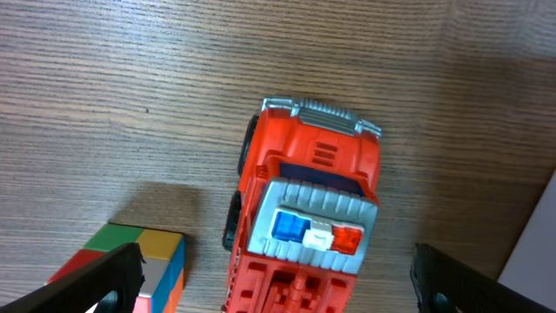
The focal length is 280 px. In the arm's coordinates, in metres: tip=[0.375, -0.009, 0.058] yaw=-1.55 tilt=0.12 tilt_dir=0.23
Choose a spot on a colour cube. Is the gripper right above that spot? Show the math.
Colour cube: pixel (161, 243)
Spot straight below the gripper: (276, 247)
Error right in the image ≈ -0.069 m
Error up in the image ≈ -0.040 m
Image right, in the arm's axes = (cos(yaw), sin(yaw)) = (cos(-1.55), sin(-1.55)) = (0.021, -1.000)
Image up, in the arm's axes = (-sin(yaw), cos(yaw)) = (1.000, 0.021)
Move = error right × image right + error up × image up = -0.069 × (0.021, -1.000) + (-0.040) × (1.000, 0.021) = (-0.041, 0.068) m
New position = tip + move = (0.375, -0.009) + (-0.041, 0.068) = (0.334, 0.059) m
Length of the move = √((-0.041)² + 0.068²) = 0.079 m
Lined up (within 0.02 m)? 0.079 ≥ 0.02, so no
